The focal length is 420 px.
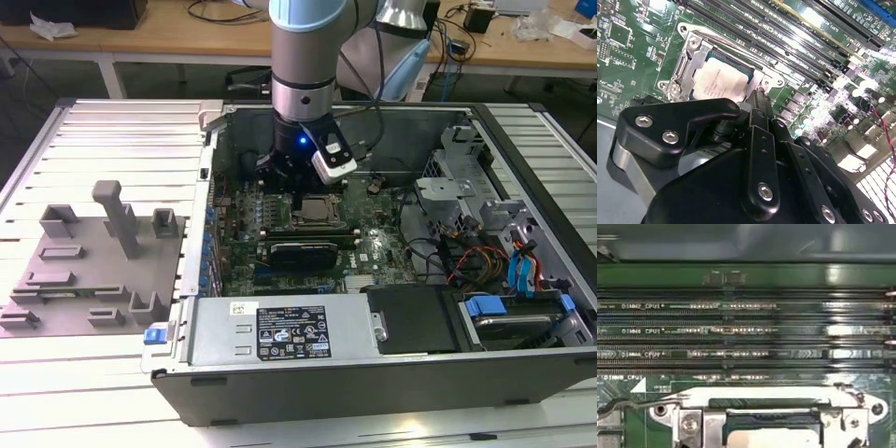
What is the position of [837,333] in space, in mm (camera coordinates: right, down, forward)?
(39, -1, 190)

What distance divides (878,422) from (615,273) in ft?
0.43

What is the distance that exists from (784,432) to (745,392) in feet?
0.08

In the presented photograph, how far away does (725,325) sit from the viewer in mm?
182

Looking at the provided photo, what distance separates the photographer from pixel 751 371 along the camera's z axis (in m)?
0.18

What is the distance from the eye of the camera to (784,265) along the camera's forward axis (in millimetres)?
186

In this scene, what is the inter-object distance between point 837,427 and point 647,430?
81mm

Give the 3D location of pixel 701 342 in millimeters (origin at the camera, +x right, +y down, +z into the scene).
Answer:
(-20, 3, 180)

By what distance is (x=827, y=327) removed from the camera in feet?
0.62

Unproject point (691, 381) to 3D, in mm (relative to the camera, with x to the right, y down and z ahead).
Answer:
(-24, 20, 180)

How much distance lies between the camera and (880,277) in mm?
193

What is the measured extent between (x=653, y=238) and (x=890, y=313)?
0.345 feet

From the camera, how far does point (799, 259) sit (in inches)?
7.34

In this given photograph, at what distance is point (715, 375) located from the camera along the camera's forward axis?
18.2cm

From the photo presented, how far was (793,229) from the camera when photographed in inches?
5.64

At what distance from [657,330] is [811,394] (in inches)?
2.84

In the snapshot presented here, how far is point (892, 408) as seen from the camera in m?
0.20

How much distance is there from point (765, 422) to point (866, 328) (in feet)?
0.20
